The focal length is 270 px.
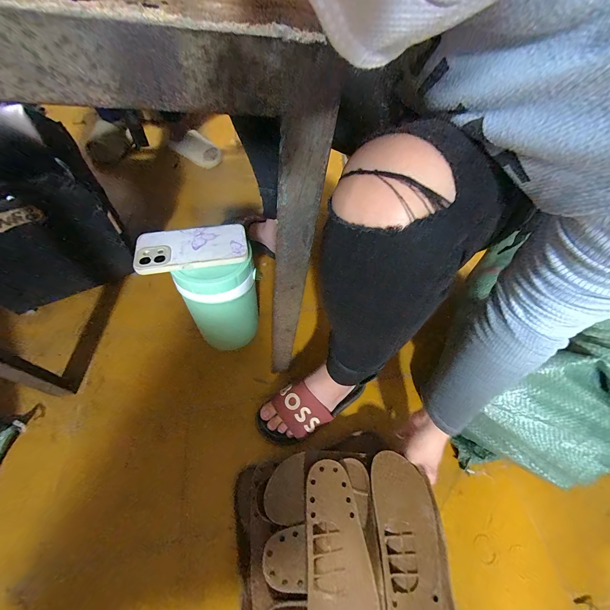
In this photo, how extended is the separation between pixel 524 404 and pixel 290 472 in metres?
0.367

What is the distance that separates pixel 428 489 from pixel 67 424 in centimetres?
64.1

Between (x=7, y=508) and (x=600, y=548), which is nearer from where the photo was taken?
(x=7, y=508)

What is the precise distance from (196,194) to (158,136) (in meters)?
0.313

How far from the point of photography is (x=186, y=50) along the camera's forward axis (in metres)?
0.143

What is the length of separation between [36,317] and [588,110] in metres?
0.859

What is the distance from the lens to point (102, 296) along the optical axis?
0.633 m

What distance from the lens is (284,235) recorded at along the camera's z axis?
26.3 centimetres

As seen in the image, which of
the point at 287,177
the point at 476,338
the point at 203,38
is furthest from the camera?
the point at 476,338

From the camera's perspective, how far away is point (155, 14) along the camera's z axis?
0.462 ft

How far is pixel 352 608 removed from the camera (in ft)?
1.112

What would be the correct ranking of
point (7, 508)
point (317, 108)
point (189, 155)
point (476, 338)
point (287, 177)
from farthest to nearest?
point (189, 155), point (7, 508), point (476, 338), point (287, 177), point (317, 108)

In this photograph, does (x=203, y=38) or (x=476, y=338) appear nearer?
(x=203, y=38)

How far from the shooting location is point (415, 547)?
38.2 cm

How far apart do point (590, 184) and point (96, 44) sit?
26.7 centimetres

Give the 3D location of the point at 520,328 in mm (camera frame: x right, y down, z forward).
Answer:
(235, 25, 291)

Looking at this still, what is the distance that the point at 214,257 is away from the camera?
0.414m

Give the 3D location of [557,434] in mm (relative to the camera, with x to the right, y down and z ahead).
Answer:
(353, 181, 373)

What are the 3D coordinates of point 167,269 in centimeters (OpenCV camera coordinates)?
(-20.5, -5.2, 39.8)

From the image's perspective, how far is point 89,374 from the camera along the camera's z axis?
1.766ft

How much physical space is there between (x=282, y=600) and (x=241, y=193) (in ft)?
3.839

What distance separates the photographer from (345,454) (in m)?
0.459

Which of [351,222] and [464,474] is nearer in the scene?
[351,222]
